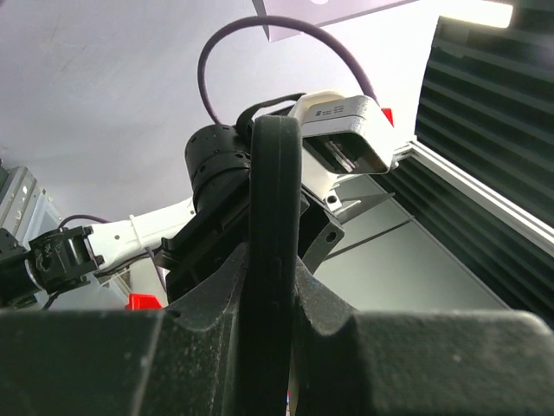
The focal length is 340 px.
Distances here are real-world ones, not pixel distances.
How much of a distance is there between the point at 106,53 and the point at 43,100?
145 millimetres

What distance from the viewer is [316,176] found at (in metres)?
0.216

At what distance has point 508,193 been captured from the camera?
2.306 metres

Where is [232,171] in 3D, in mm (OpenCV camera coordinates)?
(-27, -28, 236)

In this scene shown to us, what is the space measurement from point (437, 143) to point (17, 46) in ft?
9.280

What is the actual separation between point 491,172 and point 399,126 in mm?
1882

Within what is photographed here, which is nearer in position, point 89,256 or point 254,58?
point 89,256

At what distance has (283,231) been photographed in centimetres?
8.9

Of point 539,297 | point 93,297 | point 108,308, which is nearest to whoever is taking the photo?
point 93,297

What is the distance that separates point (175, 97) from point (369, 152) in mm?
595

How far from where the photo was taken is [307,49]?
27.78 inches

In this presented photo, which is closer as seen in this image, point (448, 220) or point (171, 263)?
point (171, 263)

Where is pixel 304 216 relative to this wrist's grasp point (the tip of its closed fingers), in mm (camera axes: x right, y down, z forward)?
(23, -15, 60)

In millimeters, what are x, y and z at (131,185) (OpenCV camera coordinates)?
(-326, -58, 791)

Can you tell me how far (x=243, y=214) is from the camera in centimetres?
19.1

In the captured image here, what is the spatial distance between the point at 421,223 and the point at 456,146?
97.4 centimetres

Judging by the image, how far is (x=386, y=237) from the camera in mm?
3367

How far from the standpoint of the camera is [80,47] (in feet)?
1.892

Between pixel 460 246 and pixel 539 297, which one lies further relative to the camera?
pixel 460 246

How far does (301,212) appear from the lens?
0.646 feet

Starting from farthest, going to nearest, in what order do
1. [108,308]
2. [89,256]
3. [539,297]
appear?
[539,297] → [108,308] → [89,256]

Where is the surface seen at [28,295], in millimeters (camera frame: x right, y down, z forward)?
(-356, 124, 493)

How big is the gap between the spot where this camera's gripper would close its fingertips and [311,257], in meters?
0.067

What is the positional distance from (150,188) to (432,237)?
308.9 centimetres

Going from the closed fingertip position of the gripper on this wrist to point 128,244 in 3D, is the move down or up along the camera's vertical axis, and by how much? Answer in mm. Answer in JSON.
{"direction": "down", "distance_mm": 33}

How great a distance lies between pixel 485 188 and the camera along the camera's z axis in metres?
0.773

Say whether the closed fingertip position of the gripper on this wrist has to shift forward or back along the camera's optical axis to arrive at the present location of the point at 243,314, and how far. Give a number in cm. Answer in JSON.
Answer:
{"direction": "back", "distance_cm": 5.6}
